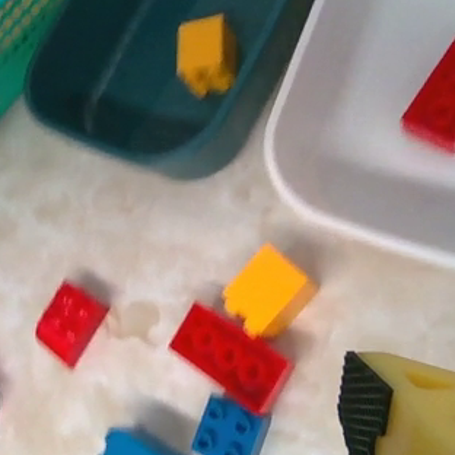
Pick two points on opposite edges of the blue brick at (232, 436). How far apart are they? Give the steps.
Real size ≈ 3.4 cm
Endpoints: (200, 423), (260, 447)
Size in the image = √((260 − 200)² + (447 − 423)²) = 65 px
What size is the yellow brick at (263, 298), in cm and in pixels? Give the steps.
Real size ≈ 4.1 cm
Endpoints: (244, 322), (293, 264)
Size in the image = √((293 − 244)² + (322 − 264)²) = 76 px
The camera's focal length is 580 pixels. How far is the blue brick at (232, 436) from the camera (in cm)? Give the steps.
Depth = focal length × real size / size in the image = 580 × 3.4 / 65 = 30.3 cm
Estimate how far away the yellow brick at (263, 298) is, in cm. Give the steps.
Depth = focal length × real size / size in the image = 580 × 4.1 / 76 = 31.3 cm
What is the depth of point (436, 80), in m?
0.322
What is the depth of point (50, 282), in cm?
41.0
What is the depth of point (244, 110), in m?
0.350
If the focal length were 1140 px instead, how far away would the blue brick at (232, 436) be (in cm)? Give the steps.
Depth = focal length × real size / size in the image = 1140 × 3.4 / 65 = 59.6 cm
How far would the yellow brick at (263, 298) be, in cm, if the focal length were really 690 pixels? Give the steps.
Depth = focal length × real size / size in the image = 690 × 4.1 / 76 = 37.2 cm
